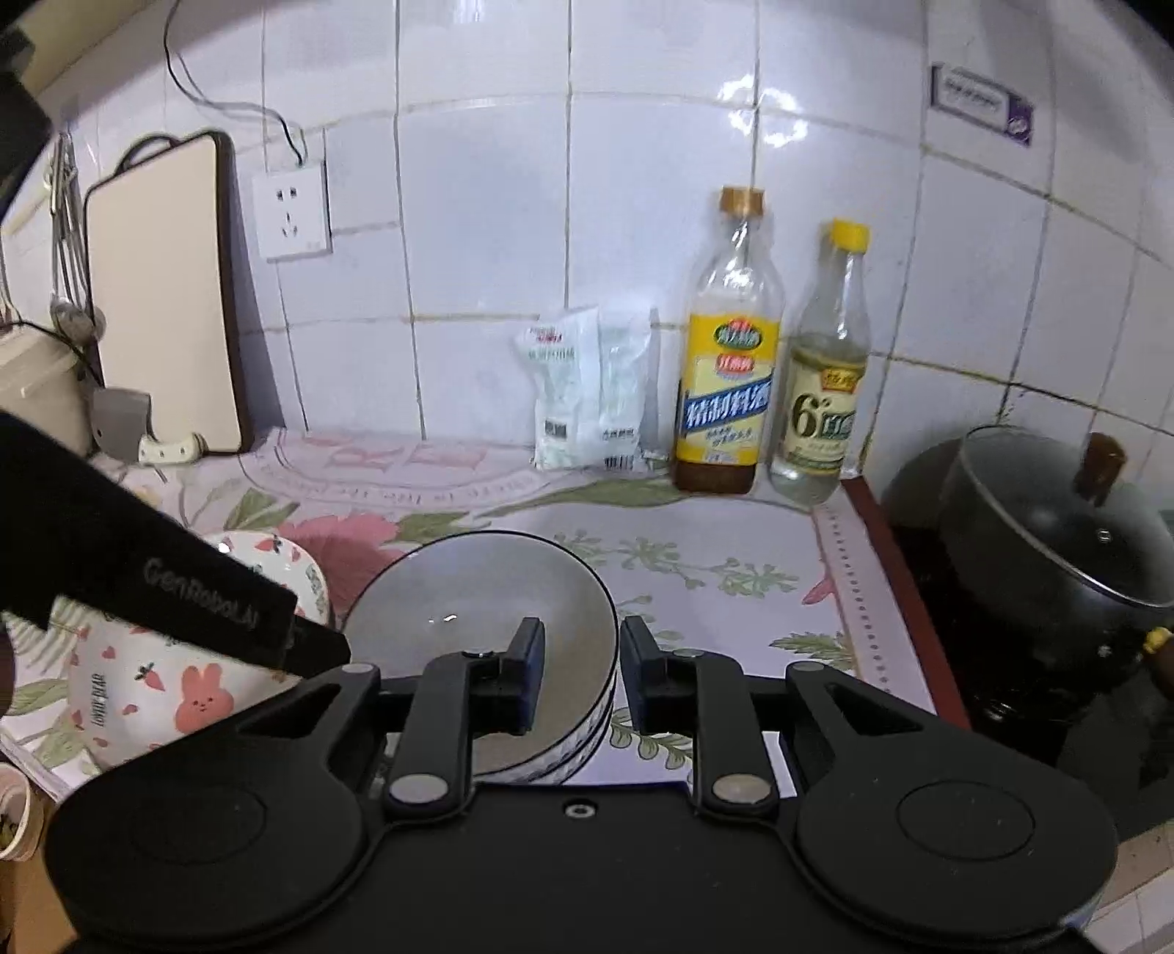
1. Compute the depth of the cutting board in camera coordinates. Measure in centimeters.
40.4 cm
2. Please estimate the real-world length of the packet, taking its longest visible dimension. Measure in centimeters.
13.9 cm
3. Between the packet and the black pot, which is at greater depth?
the packet
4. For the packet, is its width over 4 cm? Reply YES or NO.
YES
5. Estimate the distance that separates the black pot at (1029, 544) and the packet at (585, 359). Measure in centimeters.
37.6 cm
